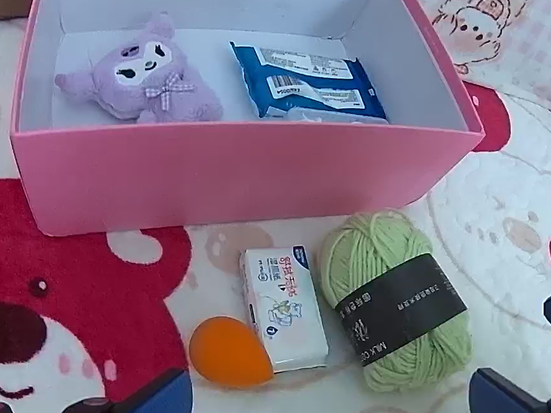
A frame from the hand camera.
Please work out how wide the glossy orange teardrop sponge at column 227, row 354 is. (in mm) 40 millimetres
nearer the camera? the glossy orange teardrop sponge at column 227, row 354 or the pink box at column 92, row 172 the pink box
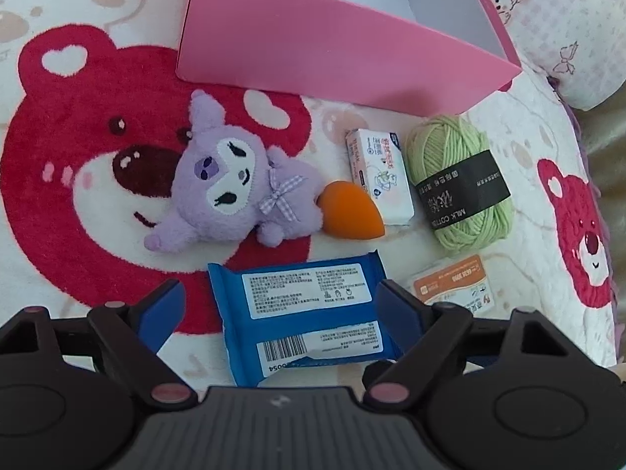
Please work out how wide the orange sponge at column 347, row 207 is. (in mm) 38 millimetres
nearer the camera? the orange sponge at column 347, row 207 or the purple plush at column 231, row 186 the purple plush
